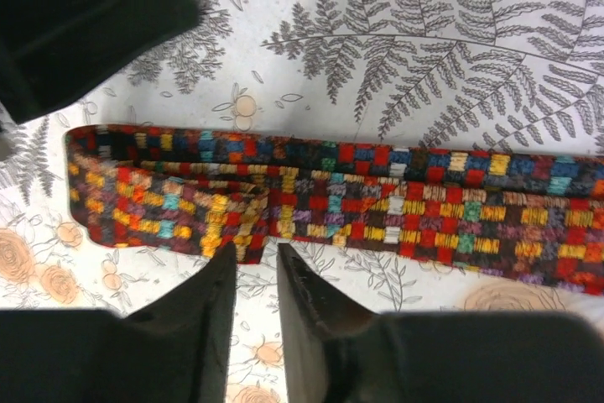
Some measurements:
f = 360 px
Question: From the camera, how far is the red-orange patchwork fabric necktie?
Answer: Approximately 14.9 centimetres.

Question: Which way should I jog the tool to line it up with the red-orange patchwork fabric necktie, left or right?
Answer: Confirmed: left.

